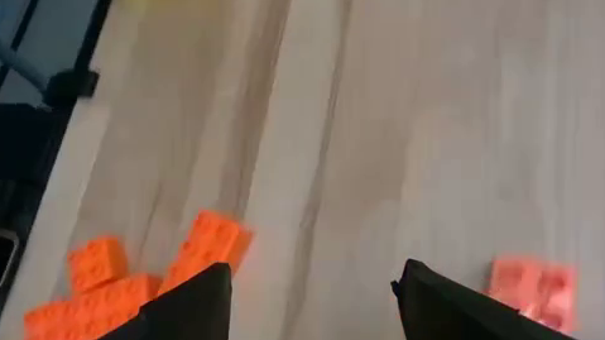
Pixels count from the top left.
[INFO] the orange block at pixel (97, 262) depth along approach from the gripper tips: 13.4 cm
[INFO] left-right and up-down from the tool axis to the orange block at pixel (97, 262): 12.7 cm left and 6.8 cm down
